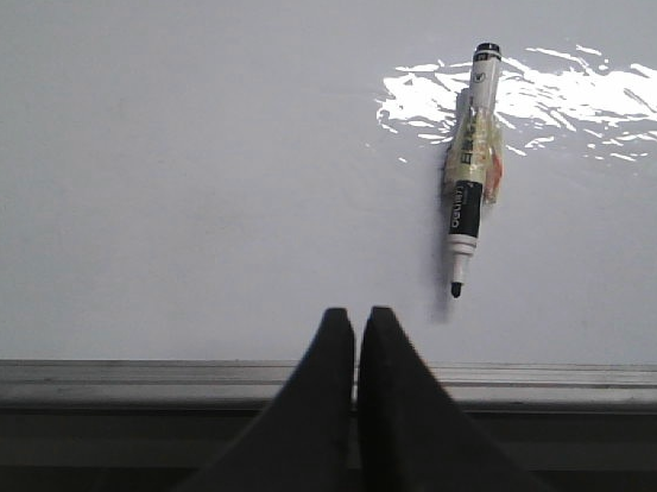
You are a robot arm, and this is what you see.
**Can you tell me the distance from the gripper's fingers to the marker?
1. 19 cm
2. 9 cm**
1.

